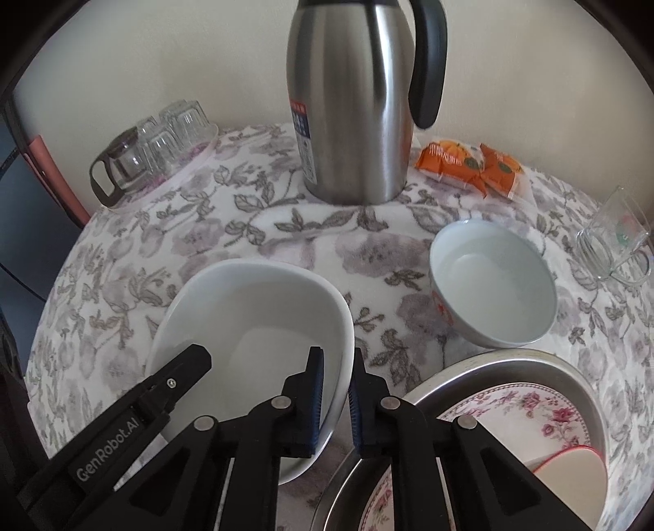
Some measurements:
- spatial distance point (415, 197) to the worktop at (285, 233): 15.0cm.
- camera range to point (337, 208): 25.1cm.
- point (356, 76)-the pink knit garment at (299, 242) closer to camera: Pink knit garment not visible.
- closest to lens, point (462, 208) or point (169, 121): Point (462, 208).
